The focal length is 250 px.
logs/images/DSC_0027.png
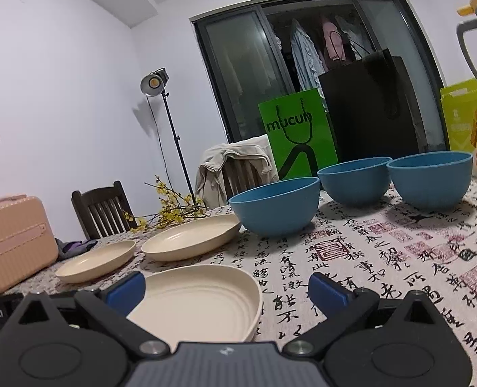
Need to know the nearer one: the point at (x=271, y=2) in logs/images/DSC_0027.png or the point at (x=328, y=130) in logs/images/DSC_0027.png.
I'd say the point at (x=328, y=130) in logs/images/DSC_0027.png.

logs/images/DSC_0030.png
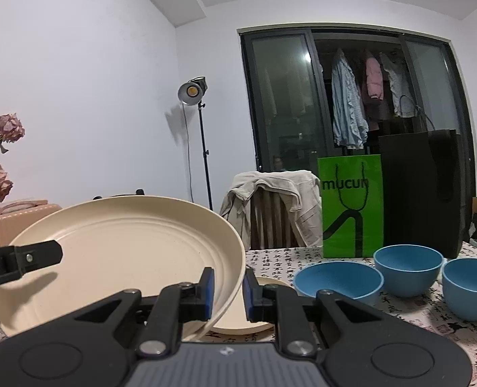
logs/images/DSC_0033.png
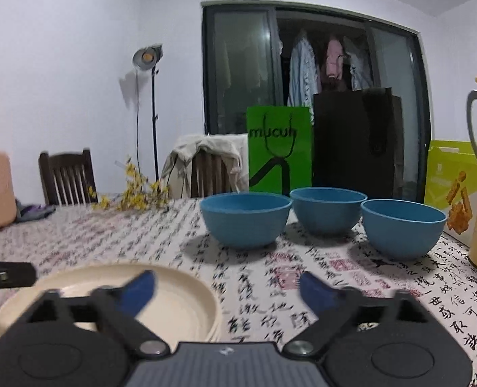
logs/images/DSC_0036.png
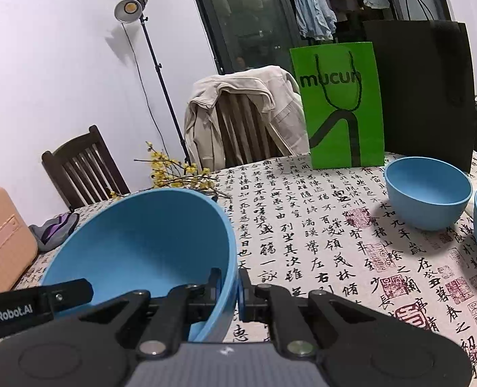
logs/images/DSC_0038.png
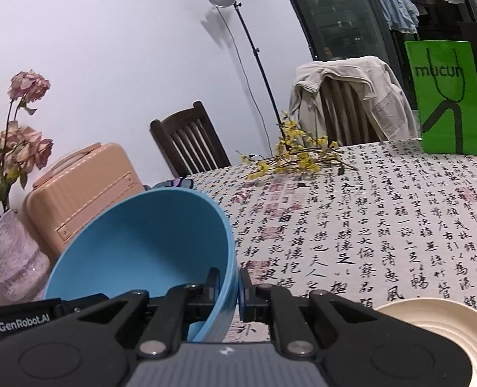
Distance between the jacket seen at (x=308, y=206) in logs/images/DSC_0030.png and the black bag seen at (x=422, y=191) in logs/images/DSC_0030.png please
Close to 0.78 m.

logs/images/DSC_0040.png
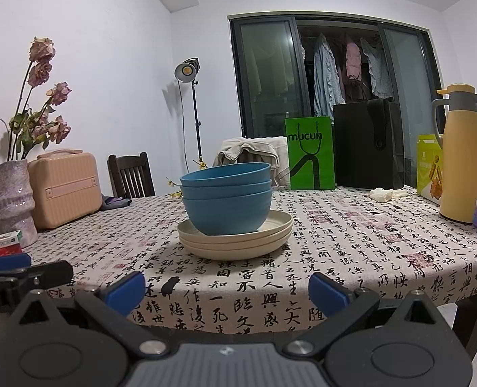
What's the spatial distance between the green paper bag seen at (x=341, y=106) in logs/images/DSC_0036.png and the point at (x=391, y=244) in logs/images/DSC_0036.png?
About 0.30 m apart.

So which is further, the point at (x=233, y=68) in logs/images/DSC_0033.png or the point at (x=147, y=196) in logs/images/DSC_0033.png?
I think the point at (x=233, y=68) in logs/images/DSC_0033.png.

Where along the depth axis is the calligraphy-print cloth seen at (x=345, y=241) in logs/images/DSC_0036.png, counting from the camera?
It's about 0.34 m away.

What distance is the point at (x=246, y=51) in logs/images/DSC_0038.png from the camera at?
I'd say 1.61 m.

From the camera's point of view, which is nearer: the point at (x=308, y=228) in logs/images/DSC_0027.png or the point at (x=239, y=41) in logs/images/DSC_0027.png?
Should be the point at (x=308, y=228) in logs/images/DSC_0027.png.

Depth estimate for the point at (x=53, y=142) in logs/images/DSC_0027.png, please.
I'd estimate 0.95 m.

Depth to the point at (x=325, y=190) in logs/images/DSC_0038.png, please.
Looks like 0.50 m.

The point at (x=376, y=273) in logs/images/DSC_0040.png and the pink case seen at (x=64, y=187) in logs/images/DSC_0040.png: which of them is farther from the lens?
The pink case seen at (x=64, y=187) in logs/images/DSC_0040.png is the more distant one.

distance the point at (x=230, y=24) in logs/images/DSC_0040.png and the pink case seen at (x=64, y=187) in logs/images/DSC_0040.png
My estimate is 2.37 m.

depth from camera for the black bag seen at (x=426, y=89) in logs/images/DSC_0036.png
The depth is 0.39 m.

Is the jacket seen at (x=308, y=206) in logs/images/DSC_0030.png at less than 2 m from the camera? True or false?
true

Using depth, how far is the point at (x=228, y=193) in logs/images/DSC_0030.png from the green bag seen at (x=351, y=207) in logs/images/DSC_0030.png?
It's about 0.85 m.

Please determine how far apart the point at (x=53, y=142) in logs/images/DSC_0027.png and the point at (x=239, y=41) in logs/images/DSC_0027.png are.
Close to 1.89 m.

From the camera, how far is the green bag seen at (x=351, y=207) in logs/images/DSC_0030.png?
0.62 m from the camera.

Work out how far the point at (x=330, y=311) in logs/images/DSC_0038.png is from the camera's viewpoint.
Around 0.07 m.

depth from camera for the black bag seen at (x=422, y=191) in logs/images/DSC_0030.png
Estimated at 0.54 m.

